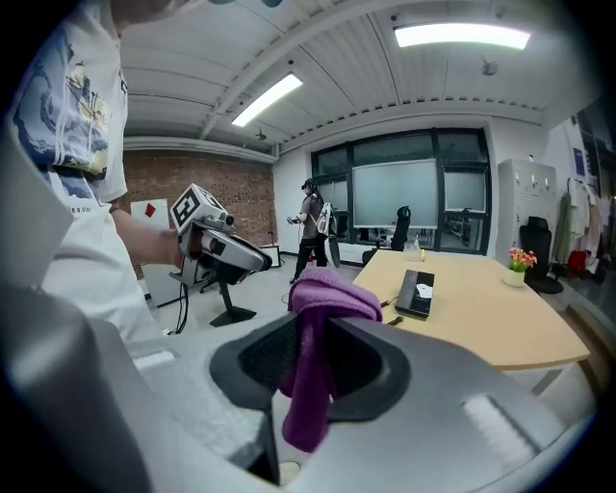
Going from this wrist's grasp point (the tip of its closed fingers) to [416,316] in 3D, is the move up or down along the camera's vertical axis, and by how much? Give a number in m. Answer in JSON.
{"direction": "down", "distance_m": 0.178}

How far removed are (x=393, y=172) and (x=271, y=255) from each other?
2.72 meters

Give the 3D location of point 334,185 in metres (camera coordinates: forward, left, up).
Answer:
(2.939, -0.481, 1.249)

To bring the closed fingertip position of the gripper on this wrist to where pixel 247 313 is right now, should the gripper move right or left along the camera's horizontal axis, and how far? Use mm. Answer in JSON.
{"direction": "left", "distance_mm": 685}

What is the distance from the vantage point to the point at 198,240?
0.18 m

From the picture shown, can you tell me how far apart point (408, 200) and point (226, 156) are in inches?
140.81

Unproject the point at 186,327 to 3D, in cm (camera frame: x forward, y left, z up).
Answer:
(111.3, 130.3, -86.8)

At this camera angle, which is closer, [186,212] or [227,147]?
[186,212]

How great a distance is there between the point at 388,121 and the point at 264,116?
203.0 centimetres

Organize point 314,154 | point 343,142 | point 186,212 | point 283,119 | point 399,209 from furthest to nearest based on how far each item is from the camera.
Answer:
point 314,154 > point 343,142 > point 283,119 > point 399,209 > point 186,212

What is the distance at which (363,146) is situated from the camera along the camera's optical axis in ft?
8.17

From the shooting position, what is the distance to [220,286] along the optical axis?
124.6 centimetres

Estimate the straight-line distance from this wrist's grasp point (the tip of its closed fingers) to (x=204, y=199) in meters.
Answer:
0.21

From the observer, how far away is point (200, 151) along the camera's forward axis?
2037mm

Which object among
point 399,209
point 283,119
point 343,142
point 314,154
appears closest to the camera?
point 399,209

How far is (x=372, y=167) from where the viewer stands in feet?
7.99

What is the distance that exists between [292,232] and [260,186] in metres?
1.34

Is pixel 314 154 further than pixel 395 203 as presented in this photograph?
Yes

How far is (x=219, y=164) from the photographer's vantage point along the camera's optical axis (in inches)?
93.96

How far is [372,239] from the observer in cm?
277.0

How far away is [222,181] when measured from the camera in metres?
2.49

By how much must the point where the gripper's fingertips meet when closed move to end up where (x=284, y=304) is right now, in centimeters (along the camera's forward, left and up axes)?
(151.1, 31.2, -65.3)

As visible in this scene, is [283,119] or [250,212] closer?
[283,119]

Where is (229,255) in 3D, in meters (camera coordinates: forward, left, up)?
(0.176, 0.108, -0.015)

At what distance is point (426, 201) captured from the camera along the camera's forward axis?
2.05m

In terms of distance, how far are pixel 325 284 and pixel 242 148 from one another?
3.24 m

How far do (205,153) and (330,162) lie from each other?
254.2 cm
